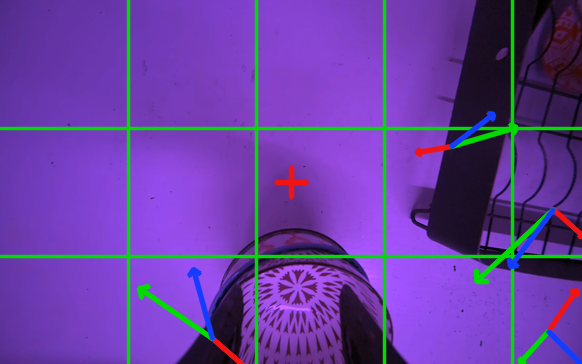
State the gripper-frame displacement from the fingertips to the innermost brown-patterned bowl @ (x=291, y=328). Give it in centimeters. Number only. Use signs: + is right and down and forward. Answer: (+0.3, +9.7, +4.0)
